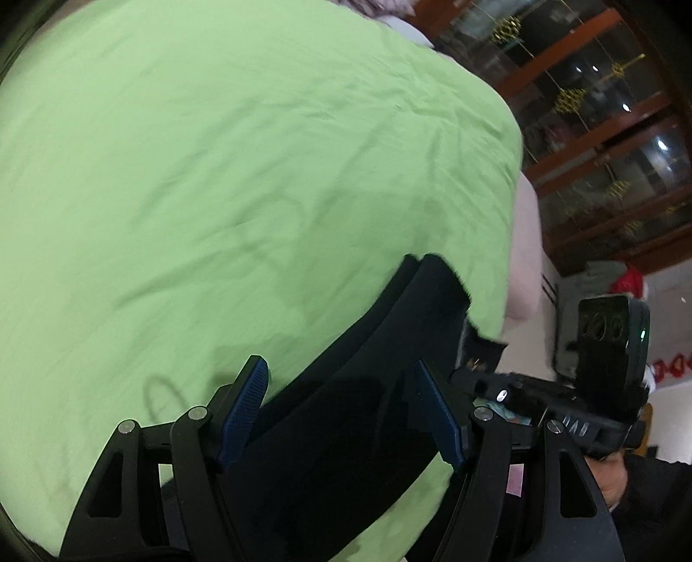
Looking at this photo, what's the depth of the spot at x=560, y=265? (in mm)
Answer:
2122 millimetres.
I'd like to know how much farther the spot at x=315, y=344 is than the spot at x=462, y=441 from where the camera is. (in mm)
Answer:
81 millimetres.
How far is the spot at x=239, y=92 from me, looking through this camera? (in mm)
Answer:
149 millimetres.
